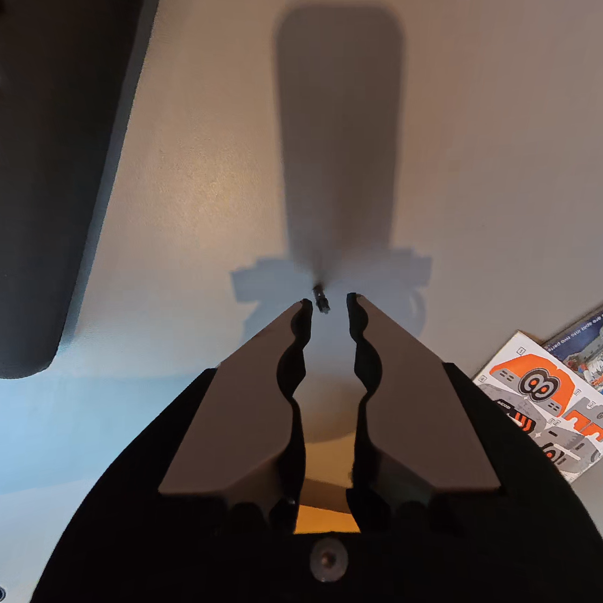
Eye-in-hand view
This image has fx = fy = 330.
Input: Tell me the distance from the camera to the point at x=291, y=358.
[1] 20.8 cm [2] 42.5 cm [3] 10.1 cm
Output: 3
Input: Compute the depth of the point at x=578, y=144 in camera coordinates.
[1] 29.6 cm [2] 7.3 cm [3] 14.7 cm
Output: 3
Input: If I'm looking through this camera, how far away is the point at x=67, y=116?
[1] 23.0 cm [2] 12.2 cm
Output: 2
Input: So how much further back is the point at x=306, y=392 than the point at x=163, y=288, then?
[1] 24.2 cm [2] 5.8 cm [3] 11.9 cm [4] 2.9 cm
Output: 4
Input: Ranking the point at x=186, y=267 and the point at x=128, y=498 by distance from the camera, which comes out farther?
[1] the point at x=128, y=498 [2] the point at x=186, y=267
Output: 2
